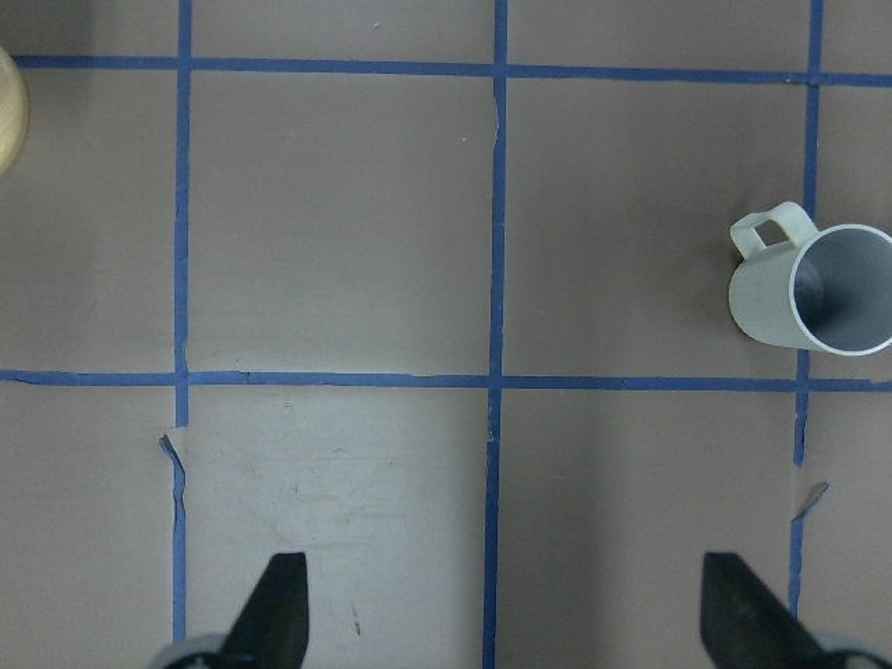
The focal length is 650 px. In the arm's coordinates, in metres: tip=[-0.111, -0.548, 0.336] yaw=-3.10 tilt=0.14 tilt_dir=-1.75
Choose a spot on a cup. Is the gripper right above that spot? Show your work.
Cup: pixel (813, 291)
Going straight down, the gripper lands at: (457, 420)
Error right in the picture ≈ 0.278 m
Error up in the picture ≈ 0.094 m
Picture right, in the arm's axes = (cos(yaw), sin(yaw)) = (cos(-3.10), sin(-3.10)) = (-0.999, -0.042)
Picture up, in the arm's axes = (-sin(yaw), cos(yaw)) = (0.042, -0.999)
Move = error right · picture right + error up · picture up = 0.278 · (-0.999, -0.042) + 0.094 · (0.042, -0.999) = (-0.274, -0.106) m
New position = tip + move = (-0.111, -0.548) + (-0.274, -0.106) = (-0.385, -0.654) m
Length of the move = √((-0.274)² + (-0.106)²) = 0.294 m
Lined up (within 0.02 m)? 0.294 ≥ 0.02, so no
